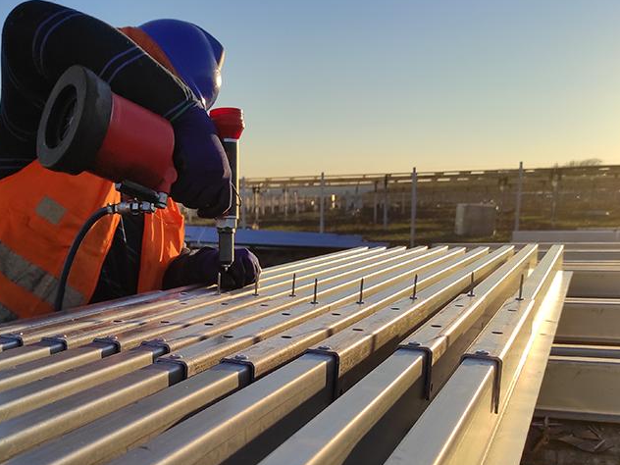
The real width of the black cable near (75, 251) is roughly 13 millimeters.
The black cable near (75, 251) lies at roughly 1076 millimeters from the camera.
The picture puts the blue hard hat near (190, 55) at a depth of 1226 millimeters.
